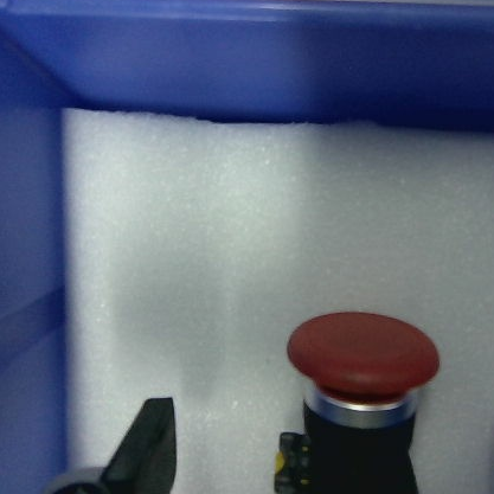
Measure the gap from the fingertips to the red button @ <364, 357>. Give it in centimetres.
Approximately 3.5cm.
